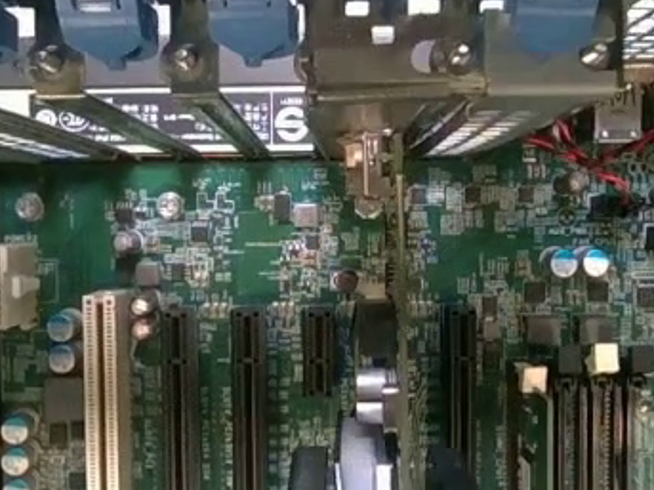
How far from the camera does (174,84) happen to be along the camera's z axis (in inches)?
4.49

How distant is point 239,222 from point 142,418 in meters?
0.065

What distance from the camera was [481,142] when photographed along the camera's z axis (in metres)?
0.173

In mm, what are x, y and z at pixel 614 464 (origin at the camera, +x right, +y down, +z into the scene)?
(85, 65, 221)

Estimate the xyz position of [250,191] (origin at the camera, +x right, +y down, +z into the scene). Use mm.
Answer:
(-23, -16, 222)

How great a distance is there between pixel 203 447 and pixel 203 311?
0.040 meters

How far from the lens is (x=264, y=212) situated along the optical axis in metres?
0.222

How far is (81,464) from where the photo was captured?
0.222 metres

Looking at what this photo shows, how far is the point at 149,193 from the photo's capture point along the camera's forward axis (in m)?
0.222

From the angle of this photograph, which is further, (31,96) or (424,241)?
(424,241)

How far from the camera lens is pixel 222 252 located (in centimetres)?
22.2

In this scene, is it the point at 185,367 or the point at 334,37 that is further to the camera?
the point at 185,367

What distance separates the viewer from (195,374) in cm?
22.1

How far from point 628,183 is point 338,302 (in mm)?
92

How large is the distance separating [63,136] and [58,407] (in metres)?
0.090

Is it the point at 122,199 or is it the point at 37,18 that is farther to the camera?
the point at 122,199

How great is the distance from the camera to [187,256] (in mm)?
222

